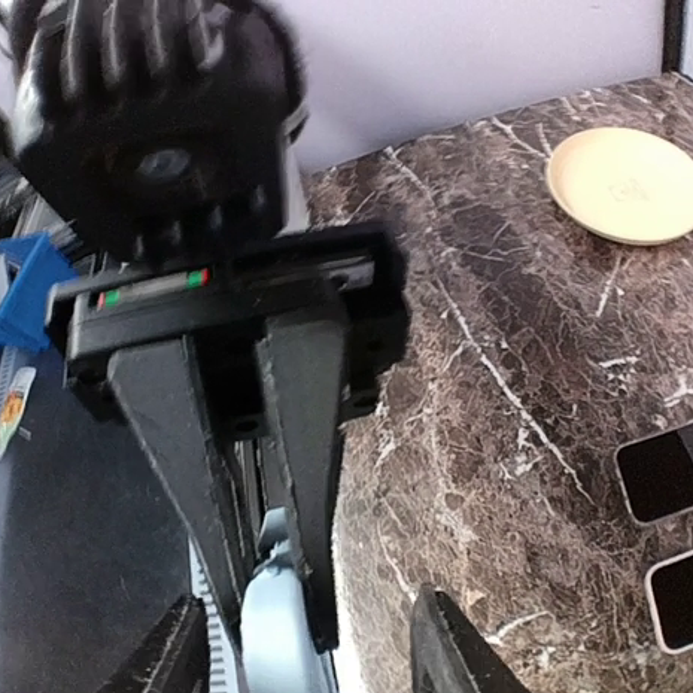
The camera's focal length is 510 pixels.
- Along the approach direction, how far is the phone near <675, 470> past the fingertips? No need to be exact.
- 0.21 metres
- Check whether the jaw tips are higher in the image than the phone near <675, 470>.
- No
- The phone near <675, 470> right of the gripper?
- Yes
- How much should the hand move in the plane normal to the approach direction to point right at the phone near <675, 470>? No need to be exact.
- 0.30 metres right, 0.14 metres down
